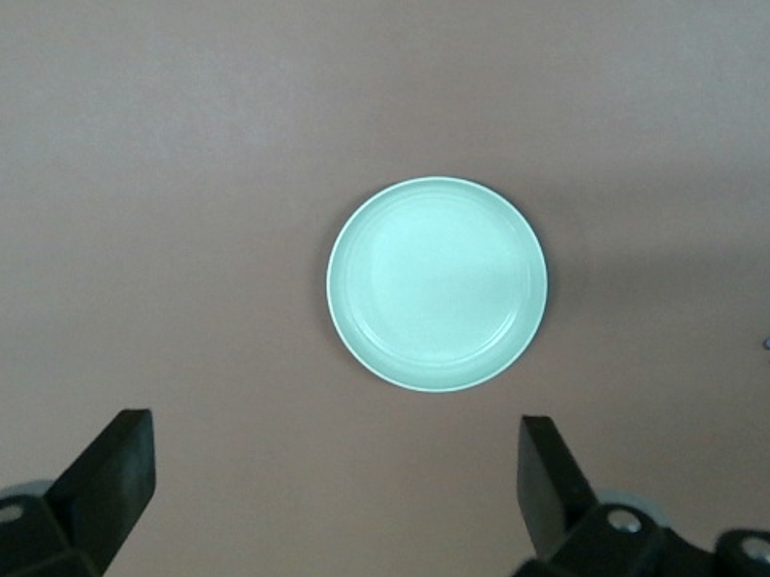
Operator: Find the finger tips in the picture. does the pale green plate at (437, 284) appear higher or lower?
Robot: The pale green plate at (437, 284) is higher in the picture.
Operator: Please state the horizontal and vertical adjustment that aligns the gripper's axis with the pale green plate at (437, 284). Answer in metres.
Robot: Move 0.067 metres right and 0.042 metres down.
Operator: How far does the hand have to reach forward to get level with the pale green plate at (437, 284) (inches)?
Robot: 16.4 inches along the approach axis.
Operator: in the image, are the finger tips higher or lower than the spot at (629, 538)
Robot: In the image, the finger tips appear higher than the spot at (629, 538).
